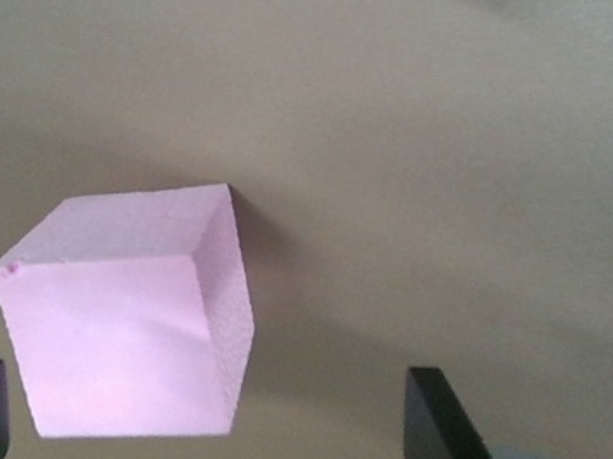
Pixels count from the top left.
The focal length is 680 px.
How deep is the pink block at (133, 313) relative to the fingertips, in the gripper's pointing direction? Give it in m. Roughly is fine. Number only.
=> 0.03
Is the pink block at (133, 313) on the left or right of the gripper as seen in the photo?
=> left
